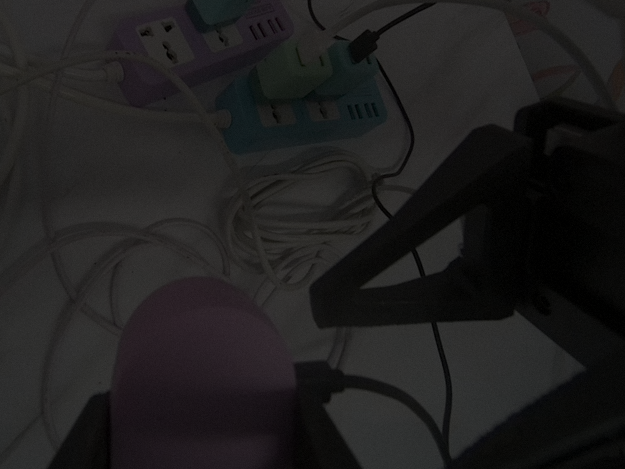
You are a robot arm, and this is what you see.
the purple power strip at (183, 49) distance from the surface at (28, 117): 113 millimeters
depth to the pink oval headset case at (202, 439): 84 millimeters
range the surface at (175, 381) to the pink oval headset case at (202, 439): 12 millimeters
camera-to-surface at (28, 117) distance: 220 millimeters
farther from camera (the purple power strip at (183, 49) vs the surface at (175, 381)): the purple power strip at (183, 49)
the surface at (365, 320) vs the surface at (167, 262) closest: the surface at (365, 320)
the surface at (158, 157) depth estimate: 274 millimeters
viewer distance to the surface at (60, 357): 214 millimeters
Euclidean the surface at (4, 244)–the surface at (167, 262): 98 millimeters
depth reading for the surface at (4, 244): 203 millimeters
